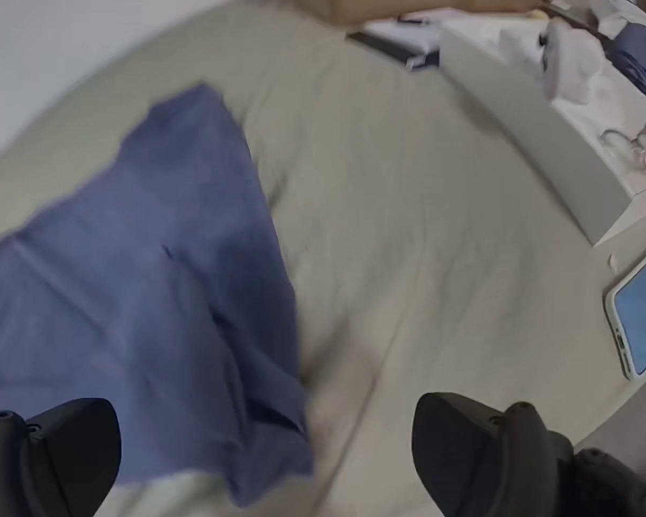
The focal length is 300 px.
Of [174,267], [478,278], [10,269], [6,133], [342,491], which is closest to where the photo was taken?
[342,491]

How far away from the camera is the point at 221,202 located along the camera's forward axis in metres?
0.26

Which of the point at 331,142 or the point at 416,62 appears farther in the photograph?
the point at 416,62

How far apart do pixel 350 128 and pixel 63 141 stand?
62.1 centimetres

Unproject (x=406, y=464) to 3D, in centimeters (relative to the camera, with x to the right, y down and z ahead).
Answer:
(5.5, 11.9, 15.0)

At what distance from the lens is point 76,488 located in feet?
0.13

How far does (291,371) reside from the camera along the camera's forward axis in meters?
0.18

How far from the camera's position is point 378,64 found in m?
0.34

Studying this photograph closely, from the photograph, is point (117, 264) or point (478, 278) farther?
point (117, 264)

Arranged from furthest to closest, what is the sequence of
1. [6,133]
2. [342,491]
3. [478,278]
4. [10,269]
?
1. [6,133]
2. [10,269]
3. [478,278]
4. [342,491]

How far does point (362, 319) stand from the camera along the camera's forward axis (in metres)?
0.20

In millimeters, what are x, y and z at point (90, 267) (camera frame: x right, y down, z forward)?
(-242, 9, 253)

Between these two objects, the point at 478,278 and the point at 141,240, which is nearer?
the point at 478,278

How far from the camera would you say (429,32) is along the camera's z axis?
1.142 feet

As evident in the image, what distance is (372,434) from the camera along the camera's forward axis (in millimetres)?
162

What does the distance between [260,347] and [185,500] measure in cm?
12.6

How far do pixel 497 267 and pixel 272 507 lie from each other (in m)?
0.22

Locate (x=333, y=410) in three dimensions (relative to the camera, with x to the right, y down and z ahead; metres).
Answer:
(0.009, 0.093, 0.173)

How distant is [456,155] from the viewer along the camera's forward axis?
25.3 cm

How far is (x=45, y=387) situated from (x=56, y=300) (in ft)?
0.35

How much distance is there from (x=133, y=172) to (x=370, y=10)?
18.51 inches

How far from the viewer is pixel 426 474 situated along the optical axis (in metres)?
0.08

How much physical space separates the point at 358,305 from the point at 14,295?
438mm
